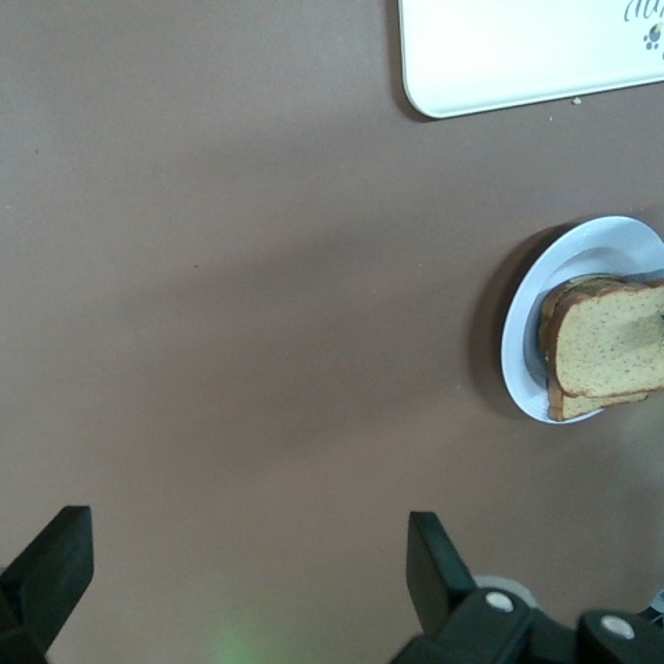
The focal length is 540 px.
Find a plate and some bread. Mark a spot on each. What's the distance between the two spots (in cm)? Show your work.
Plate: pixel (607, 245), depth ≈ 52.6 cm
Bread: pixel (607, 346), depth ≈ 51.9 cm
Difference across the image ≈ 10.0 cm
Depth difference = 52.6 − 51.9 = 0.7 cm
Straight-line distance = √(difference across the image² + depth difference²) = √(10.0² + 0.7²) = 10.0 cm
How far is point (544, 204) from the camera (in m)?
0.52
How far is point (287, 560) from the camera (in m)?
0.56
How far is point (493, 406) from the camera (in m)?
0.58
